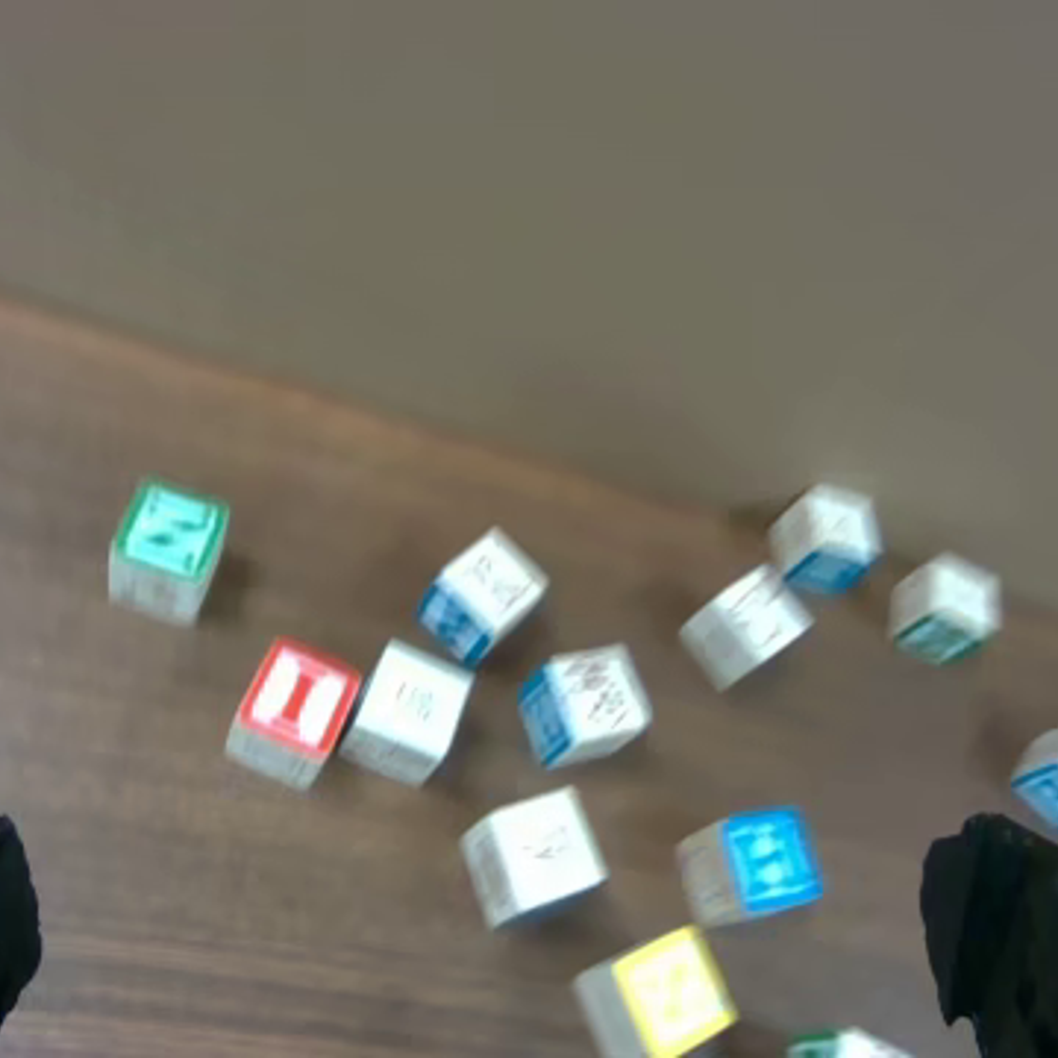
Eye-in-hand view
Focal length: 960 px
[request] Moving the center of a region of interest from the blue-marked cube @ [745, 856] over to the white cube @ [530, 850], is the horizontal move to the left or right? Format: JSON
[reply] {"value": "left"}
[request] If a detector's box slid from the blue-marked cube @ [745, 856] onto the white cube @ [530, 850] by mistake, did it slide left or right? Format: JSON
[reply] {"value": "left"}
